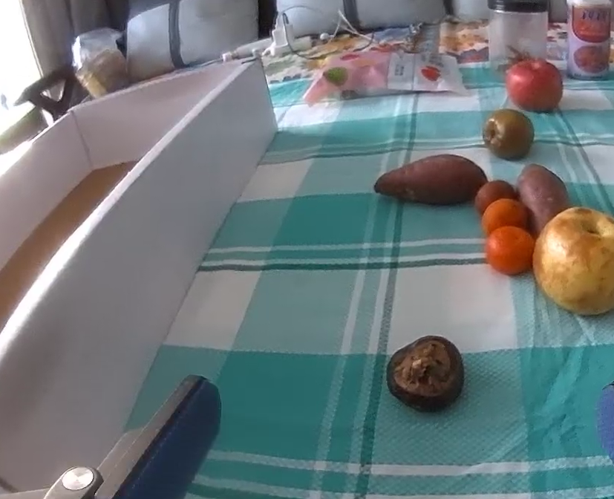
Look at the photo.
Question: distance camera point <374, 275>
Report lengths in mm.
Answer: 305

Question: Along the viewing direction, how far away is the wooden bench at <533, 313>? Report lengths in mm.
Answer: can't see any wooden bench

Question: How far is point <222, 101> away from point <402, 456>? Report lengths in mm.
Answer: 336

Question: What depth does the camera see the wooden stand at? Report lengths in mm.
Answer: not in this picture

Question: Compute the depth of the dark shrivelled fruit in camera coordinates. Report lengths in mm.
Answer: 206

